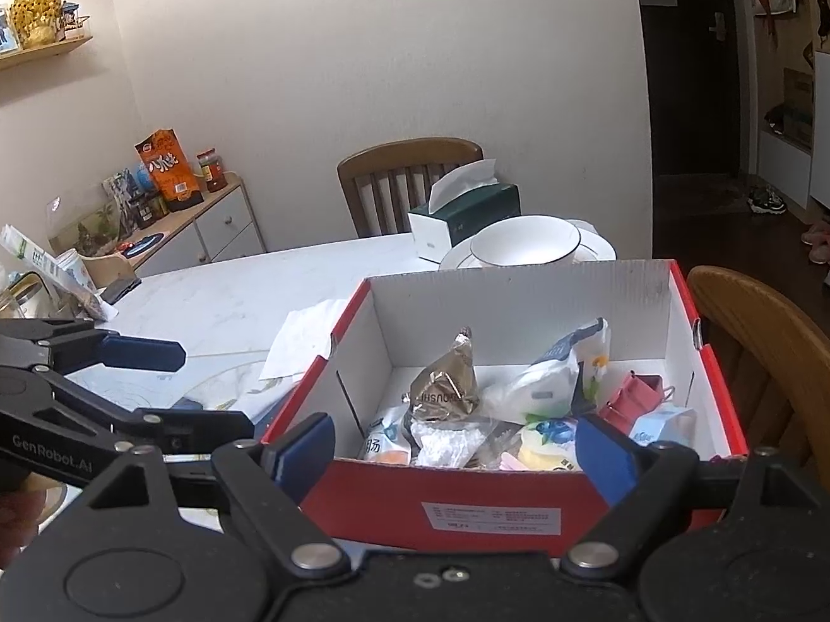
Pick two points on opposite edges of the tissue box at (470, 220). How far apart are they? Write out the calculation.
Real size ≈ 16.6 cm
Edges: (414, 239), (519, 205)
Apparent size = √((519 - 414)² + (239 - 205)²) = 110 px
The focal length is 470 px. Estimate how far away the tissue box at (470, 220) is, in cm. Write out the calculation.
Depth = focal length · real size / apparent size = 470 · 16.6 / 110 = 70.9 cm
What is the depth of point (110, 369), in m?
0.601
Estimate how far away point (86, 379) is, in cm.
58.8
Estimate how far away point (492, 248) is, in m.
0.520
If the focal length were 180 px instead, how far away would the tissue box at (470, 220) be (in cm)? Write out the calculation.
Depth = focal length · real size / apparent size = 180 · 16.6 / 110 = 27.2 cm
